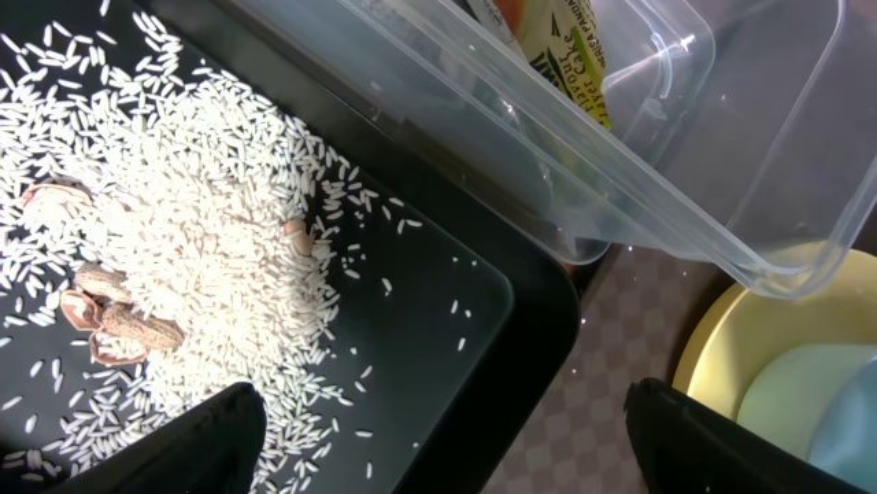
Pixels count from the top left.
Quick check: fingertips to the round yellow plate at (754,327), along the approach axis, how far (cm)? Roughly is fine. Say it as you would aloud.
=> Twelve centimetres.
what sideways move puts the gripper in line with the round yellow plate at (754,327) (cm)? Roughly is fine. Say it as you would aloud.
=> Seventeen centimetres to the right.
